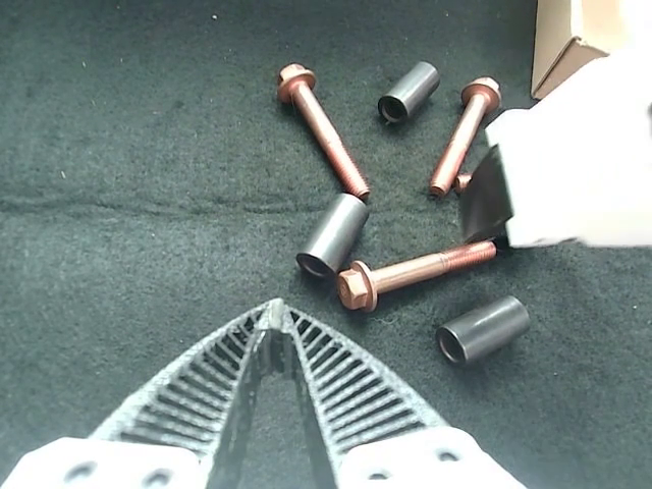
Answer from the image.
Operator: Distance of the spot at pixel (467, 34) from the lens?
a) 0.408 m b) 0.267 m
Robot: b)
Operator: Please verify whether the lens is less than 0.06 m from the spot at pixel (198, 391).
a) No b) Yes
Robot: a)
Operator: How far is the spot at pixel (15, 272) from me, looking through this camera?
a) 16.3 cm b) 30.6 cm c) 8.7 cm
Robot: a)
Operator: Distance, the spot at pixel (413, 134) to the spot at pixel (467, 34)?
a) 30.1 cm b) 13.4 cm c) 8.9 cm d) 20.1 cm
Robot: c)
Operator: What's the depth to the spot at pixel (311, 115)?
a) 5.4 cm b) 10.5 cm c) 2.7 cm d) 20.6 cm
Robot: d)
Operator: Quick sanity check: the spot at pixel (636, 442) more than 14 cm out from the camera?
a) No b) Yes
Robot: b)
